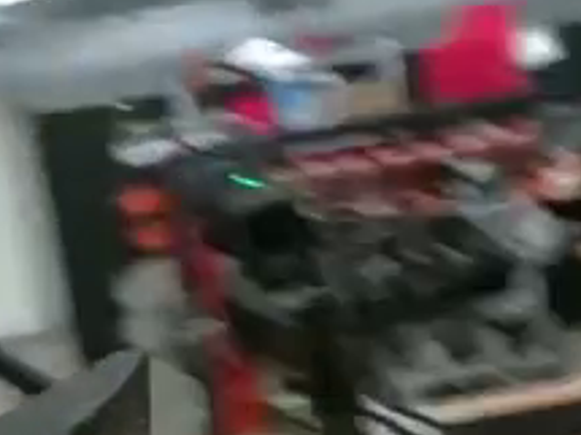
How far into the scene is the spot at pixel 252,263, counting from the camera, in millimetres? Looks like 671 millimetres.
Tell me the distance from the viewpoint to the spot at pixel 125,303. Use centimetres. 290.9 centimetres.
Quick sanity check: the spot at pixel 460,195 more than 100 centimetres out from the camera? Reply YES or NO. YES
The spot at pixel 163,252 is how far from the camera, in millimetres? The camera is 2848 millimetres from the spot at pixel 163,252.
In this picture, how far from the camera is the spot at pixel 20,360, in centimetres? Roughly 80.1 centimetres from the viewpoint.
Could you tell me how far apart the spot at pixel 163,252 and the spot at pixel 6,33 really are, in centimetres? That's roughly 233.4 centimetres.
